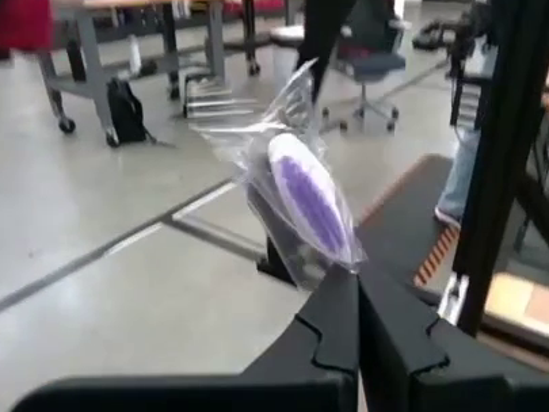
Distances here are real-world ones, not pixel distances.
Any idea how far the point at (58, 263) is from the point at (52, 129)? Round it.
About 1.9m.

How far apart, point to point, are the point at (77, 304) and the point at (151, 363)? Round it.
About 0.5m.

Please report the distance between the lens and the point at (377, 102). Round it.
About 3.9m.

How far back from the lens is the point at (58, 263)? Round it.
About 2.1m.

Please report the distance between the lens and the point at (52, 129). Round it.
About 3.6m.

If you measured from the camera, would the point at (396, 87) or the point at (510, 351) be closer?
The point at (510, 351).

